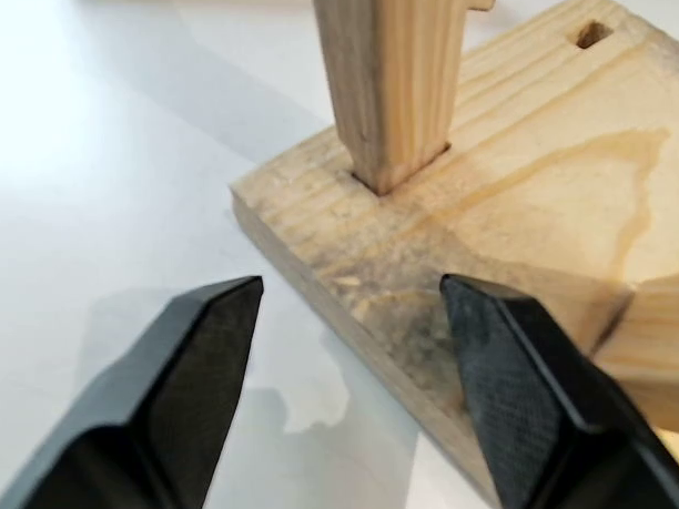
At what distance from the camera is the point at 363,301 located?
104 millimetres

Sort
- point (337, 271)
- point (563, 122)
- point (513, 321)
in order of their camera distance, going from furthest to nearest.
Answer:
point (563, 122) → point (337, 271) → point (513, 321)

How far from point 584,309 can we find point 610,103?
0.333 ft

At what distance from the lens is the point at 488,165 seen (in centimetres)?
13.0

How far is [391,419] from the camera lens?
11.2 centimetres

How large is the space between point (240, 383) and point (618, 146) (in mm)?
164

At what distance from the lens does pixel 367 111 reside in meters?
0.100

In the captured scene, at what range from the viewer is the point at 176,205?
0.150m

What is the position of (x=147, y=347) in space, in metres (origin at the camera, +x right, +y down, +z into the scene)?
(-0.035, 0.017, 0.060)

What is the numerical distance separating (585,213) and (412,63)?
0.083 meters

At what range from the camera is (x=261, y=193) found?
0.410 ft

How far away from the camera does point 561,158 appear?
0.431 ft

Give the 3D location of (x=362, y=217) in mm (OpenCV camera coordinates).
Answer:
(8, -13, 119)

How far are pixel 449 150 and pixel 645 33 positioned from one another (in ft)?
0.461

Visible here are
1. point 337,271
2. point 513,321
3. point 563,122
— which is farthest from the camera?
point 563,122

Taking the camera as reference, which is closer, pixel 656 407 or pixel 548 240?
pixel 656 407

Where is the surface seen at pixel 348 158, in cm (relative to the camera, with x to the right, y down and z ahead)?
(0.4, -3.7, 13.1)

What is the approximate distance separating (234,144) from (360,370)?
123 millimetres

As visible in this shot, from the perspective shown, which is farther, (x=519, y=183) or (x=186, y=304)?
(x=519, y=183)

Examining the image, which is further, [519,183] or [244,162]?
[244,162]

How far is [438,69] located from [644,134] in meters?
0.106

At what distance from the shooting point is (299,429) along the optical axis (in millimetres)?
110

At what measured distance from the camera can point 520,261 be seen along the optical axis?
111 millimetres
